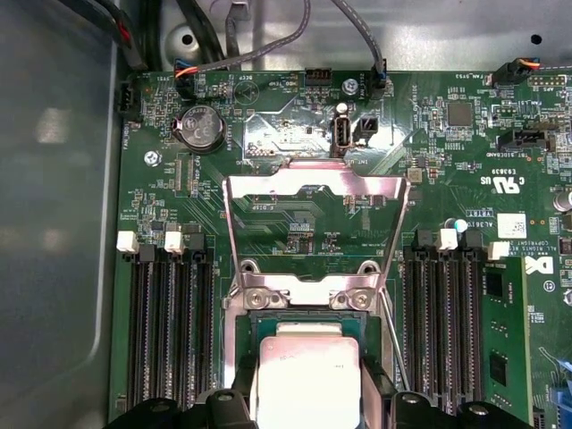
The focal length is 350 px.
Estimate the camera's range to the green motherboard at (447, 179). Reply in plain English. It's 16.5 centimeters away.
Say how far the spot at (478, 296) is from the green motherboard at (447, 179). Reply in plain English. Close to 5.4 centimeters.
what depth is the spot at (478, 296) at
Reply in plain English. 15.4 centimeters from the camera.
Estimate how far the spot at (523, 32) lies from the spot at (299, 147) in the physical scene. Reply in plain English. Roughly 13.5 centimeters.
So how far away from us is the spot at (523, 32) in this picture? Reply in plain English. 18.4 centimeters, roughly.
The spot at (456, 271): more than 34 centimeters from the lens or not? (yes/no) No.
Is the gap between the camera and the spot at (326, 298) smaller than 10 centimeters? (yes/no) No.
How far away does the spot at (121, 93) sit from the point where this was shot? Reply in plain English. Somewhere near 16.3 centimeters.
